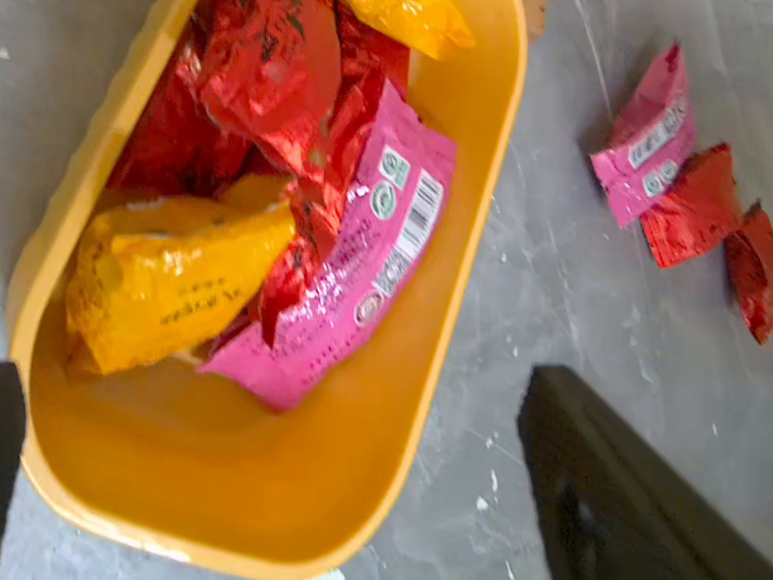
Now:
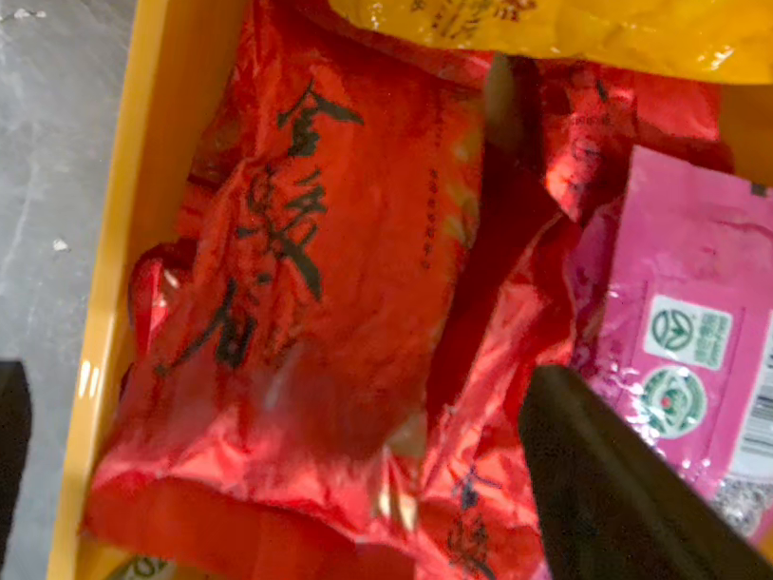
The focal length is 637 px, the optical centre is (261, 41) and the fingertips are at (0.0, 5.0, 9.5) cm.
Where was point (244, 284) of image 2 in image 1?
[278, 24]
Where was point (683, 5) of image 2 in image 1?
out of view
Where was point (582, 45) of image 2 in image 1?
[384, 5]
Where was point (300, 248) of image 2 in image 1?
[296, 18]
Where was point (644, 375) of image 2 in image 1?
[375, 183]
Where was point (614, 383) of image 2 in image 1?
[363, 185]
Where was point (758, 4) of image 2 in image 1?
[444, 12]
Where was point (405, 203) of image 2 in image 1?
[327, 36]
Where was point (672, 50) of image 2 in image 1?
[412, 22]
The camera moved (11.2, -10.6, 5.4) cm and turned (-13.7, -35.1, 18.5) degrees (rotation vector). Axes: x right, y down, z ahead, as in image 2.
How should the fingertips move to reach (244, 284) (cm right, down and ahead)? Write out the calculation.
In image 1: (278, 24)
Lens distortion: small
With the camera's turn undone = (278, 24) rotated by (13.7, 35.1, -18.5) degrees = (700, -242)
Disparity in y = -242 - 284 = -526 px
Pixels from centre = -242 - 41 = -283 px
Depth = (focal length · move down - pixels from centre · move ahead) / disparity = (637 · (-10.6) - (-283) · 5.4) / (-526) = (-6752.2 - (-1528.2)) / (-526) = -5224 / (-526) = 9.9 cm
Right of the camera ≈ -0.3 cm
Down from the camera ≈ 3.5 cm
Offset = (right, down, depth) - fingertips = (-0.3, 3.5, 9.9) - (0.0, 5.0, 9.5) = (-0.3, -1.5, 0.4) cm
Is that point where the fingertips would close? maybe
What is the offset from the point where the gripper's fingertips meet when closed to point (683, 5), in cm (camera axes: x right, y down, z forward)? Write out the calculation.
In image 1: out of view, so can't triangulate
Estimated depth ≈ 11.5 cm
Right of the camera = (x - centre x) · depth / focal length = (683 - 261) · 11.5 / 637 = 7.6 cm
Down from the camera = (y - centre y) · depth / focal length = (5 - 41) · 11.5 / 637 = -0.6 cm
Offset = (right, down, depth) - fingertips = (7.6, -0.6, 11.5) - (0.0, 5.0, 9.5) = (7.6, -5.6, 2.0) cm
Is that point where the fingertips would close? no
